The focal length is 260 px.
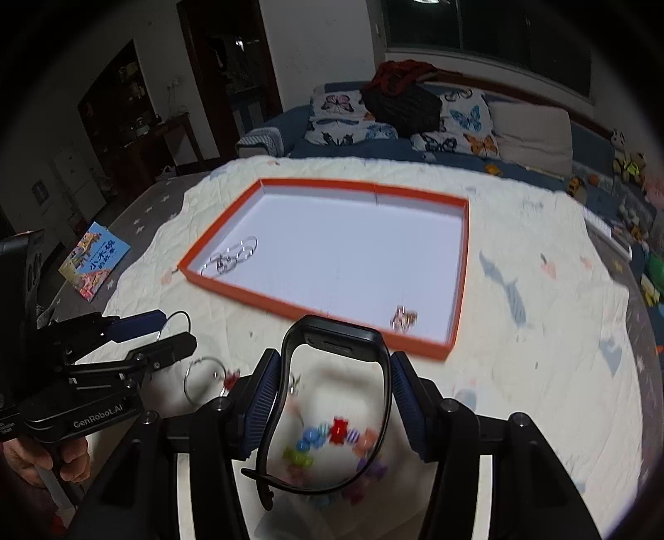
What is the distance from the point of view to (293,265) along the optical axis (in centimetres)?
26.5

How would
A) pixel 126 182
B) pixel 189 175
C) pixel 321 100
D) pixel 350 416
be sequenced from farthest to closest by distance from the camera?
pixel 126 182
pixel 321 100
pixel 189 175
pixel 350 416

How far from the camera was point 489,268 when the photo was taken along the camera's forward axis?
22.0cm

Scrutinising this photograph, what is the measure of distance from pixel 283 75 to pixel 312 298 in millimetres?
2039

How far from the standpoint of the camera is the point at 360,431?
0.153 meters

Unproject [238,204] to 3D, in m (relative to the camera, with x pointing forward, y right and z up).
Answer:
(0.332, -0.135, 0.118)

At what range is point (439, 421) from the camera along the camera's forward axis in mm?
68

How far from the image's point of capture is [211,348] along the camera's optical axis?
21.8cm

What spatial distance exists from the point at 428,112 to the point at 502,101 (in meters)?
0.529

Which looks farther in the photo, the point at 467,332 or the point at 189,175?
the point at 189,175

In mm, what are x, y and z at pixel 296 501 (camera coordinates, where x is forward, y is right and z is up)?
(124, -24, -141)

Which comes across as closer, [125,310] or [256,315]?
[256,315]

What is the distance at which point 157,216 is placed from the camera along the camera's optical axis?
44.1 centimetres

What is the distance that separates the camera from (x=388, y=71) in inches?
46.31

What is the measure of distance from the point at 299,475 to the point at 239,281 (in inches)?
7.88

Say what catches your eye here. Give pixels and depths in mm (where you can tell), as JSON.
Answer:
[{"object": "colourful bead bracelet", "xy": [332, 440]}, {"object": "black wristband", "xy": [336, 337], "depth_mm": 118}]

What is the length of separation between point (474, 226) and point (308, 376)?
0.243 m

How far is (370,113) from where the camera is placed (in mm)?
1293
